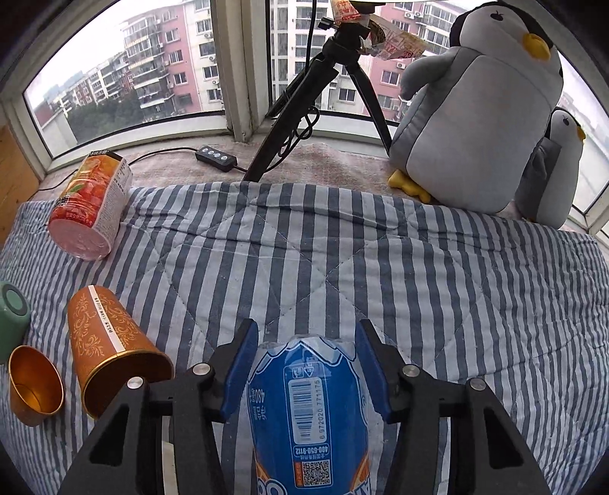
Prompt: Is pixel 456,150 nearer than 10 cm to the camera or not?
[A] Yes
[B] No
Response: [B] No

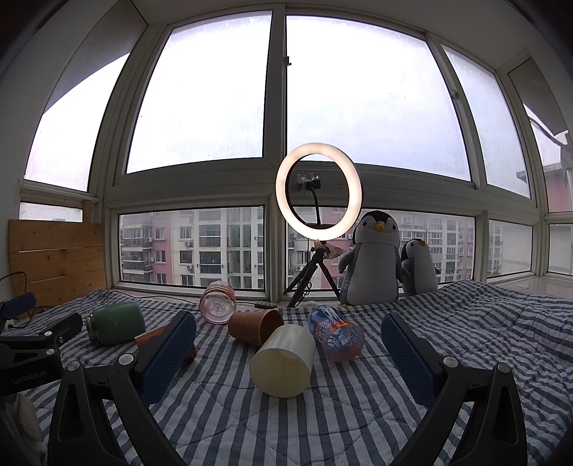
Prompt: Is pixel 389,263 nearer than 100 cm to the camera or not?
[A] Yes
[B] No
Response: [A] Yes

